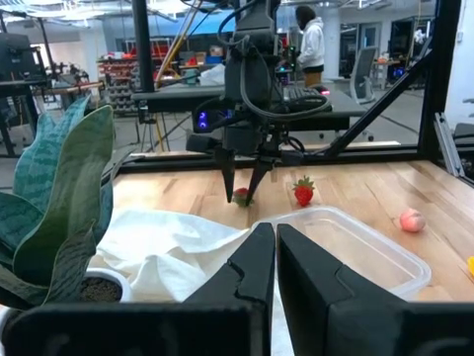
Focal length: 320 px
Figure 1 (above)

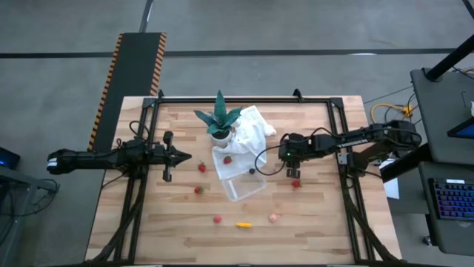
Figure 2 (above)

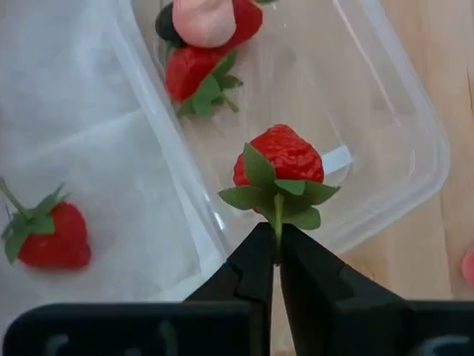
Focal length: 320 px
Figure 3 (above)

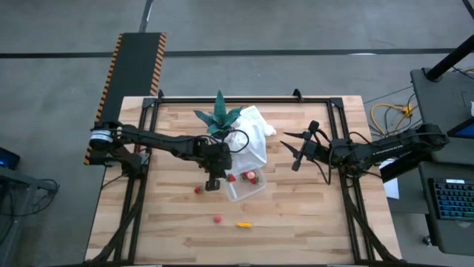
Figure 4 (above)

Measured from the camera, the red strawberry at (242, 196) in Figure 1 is 56.4 cm away.
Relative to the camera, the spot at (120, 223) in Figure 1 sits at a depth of 43.6 cm.
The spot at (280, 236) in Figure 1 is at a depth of 9.3 cm.
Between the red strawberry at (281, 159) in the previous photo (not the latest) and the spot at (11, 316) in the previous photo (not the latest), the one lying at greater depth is the spot at (11, 316) in the previous photo (not the latest).
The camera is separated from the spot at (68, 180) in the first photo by 18.1 cm.
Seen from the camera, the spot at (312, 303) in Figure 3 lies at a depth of 6.5 cm.
